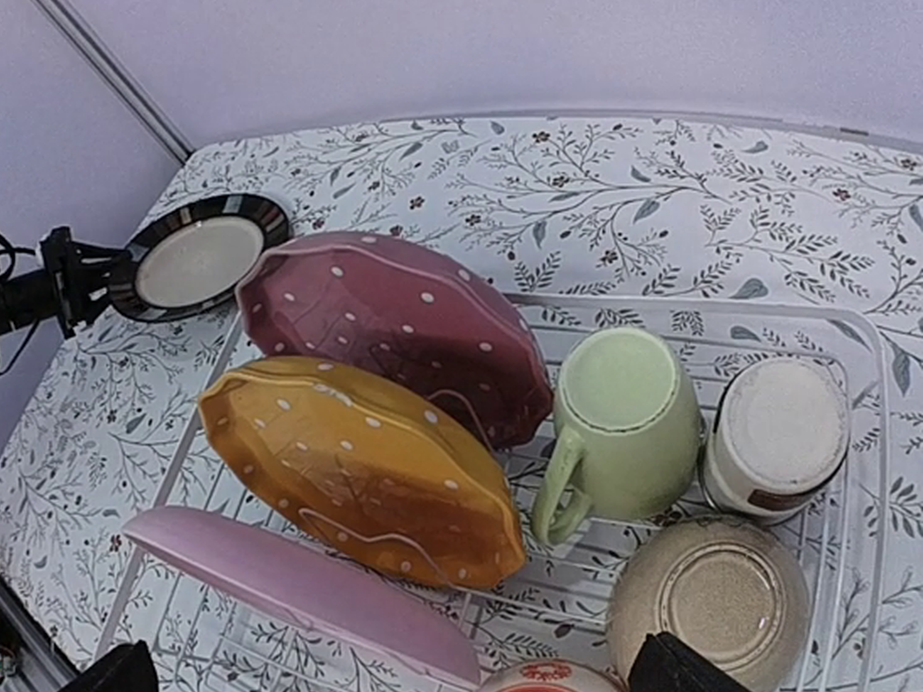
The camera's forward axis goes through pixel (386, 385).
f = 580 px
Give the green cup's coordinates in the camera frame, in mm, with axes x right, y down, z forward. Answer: (105, 14, 234)
